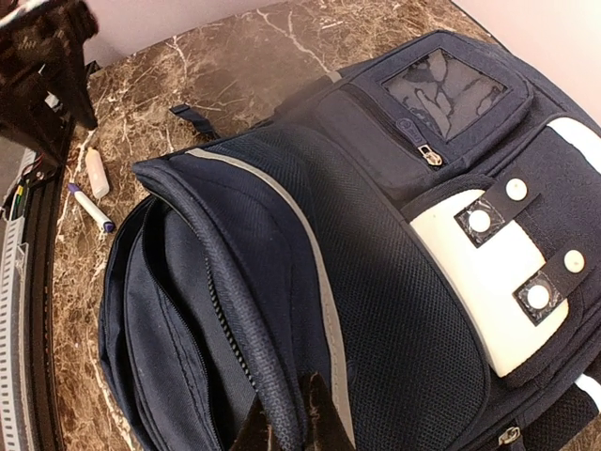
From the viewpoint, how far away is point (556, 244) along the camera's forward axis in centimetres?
15.3

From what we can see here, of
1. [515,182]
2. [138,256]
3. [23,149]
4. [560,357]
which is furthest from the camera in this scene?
[23,149]

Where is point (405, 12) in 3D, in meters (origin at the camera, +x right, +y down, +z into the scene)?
(0.193, -0.364, 0.444)

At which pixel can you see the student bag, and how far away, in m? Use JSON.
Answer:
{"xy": [393, 281], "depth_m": 0.162}

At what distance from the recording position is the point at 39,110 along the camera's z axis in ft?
0.52

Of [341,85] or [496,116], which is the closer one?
[496,116]

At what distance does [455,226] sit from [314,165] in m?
0.10

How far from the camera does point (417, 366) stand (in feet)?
0.46

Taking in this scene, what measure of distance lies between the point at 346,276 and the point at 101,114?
0.47m

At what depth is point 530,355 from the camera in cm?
13.8

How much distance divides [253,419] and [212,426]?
11.3cm

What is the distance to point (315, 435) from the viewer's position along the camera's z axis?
0.06 meters

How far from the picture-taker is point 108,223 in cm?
32.8

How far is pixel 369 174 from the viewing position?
0.20 m

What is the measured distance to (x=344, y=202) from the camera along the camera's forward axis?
0.629 ft

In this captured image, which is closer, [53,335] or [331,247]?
[331,247]

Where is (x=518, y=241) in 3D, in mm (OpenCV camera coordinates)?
(139, 10, 164)

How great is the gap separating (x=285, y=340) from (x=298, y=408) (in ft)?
0.07
